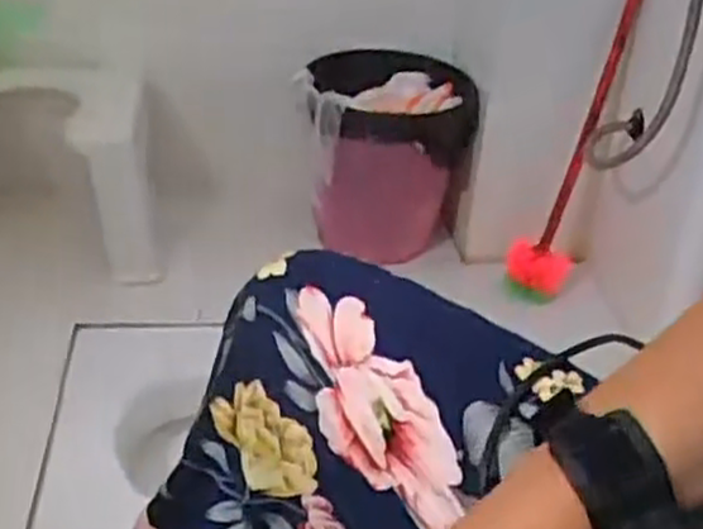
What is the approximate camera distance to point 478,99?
1419 mm

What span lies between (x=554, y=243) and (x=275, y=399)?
91.7 cm

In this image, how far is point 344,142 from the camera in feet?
4.640

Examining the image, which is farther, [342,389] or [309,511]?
[309,511]

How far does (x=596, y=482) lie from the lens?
0.377 metres

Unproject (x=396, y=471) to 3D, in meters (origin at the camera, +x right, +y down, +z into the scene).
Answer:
(0.023, 0.107, 0.484)

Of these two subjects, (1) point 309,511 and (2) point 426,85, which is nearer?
(1) point 309,511

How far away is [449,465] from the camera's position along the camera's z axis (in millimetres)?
468

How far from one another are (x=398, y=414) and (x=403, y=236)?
1.094 m

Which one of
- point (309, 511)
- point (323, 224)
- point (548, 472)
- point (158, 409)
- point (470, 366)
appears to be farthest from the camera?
point (323, 224)

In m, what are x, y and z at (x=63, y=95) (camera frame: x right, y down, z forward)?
(-0.457, -0.268, 1.416)

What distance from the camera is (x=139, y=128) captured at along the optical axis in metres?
1.511

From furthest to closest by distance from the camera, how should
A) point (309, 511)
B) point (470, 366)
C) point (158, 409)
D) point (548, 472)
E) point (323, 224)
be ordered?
point (323, 224)
point (158, 409)
point (309, 511)
point (470, 366)
point (548, 472)

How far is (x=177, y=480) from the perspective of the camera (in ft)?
2.001

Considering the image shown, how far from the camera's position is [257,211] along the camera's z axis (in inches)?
69.21

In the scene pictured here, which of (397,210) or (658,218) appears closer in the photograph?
(658,218)

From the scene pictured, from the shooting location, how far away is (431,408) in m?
0.473

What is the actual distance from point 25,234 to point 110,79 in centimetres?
27.6

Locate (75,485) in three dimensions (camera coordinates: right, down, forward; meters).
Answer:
(-0.408, 0.326, 1.345)

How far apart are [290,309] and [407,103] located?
0.927 meters

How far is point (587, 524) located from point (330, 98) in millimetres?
1024

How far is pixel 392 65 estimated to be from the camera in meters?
1.432

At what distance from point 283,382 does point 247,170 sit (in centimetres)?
115.8
